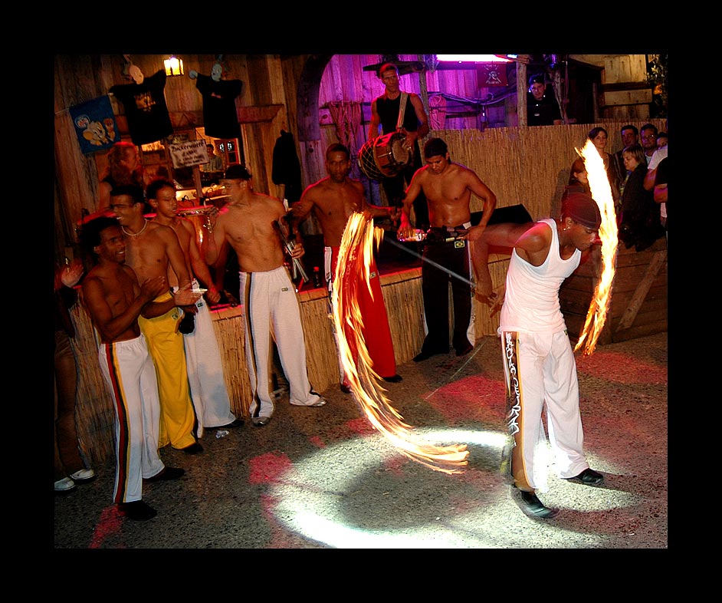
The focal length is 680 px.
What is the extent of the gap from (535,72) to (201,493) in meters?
11.9

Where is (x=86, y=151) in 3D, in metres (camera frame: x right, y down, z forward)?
(-3.71, -2.03, 9.16)

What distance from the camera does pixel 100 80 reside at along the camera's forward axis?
935 centimetres

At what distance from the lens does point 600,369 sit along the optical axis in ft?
22.4

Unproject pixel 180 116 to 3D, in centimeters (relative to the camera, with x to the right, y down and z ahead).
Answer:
(-271, -277, 1014)

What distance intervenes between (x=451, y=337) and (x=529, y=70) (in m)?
8.27

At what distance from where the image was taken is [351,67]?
39.5 ft

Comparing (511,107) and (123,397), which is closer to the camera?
(123,397)

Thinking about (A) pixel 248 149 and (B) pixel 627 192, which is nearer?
(B) pixel 627 192

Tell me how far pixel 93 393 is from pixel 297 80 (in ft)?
21.8

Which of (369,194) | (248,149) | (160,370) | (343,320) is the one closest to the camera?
(160,370)

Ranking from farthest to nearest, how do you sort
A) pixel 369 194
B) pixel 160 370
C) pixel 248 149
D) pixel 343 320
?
pixel 369 194 → pixel 248 149 → pixel 343 320 → pixel 160 370

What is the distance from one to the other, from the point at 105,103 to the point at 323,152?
361 centimetres

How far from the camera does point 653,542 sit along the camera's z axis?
386 centimetres

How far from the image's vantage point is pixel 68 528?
15.2ft

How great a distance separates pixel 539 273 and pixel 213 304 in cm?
324

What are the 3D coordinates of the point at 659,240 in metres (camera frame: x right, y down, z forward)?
(3.40, -0.69, 7.70)

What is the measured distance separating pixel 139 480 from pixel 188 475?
0.66 meters

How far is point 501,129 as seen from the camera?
872 centimetres

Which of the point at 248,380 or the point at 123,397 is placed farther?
the point at 248,380

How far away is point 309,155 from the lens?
36.4 ft

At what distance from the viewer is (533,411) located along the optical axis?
14.3 feet

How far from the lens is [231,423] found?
245 inches
